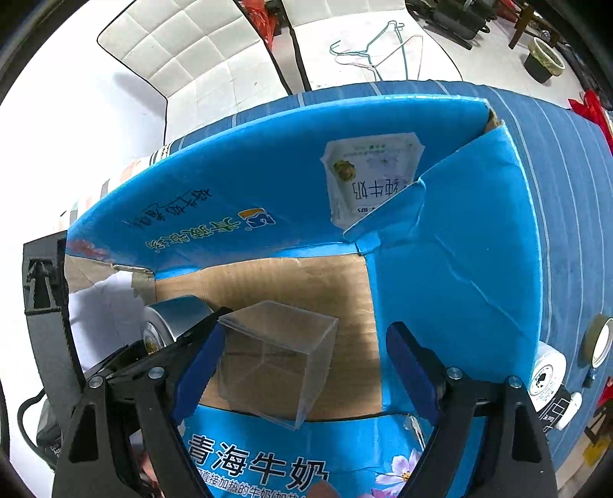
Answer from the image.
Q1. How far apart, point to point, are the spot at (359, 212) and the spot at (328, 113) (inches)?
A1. 2.8

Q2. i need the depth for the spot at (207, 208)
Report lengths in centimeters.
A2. 11.8

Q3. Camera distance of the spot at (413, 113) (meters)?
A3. 0.062

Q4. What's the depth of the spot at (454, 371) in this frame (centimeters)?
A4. 6.7

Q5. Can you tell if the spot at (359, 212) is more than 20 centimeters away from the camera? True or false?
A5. false

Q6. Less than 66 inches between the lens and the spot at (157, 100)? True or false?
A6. true

